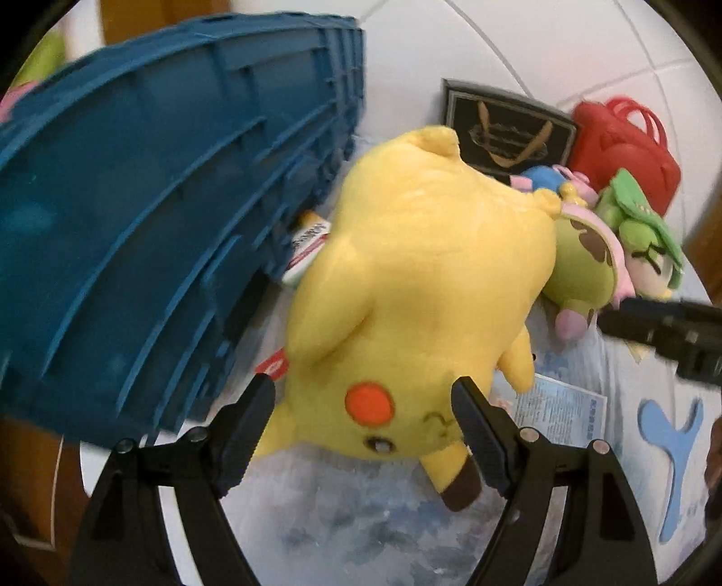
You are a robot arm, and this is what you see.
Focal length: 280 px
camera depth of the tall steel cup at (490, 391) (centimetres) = not in frame
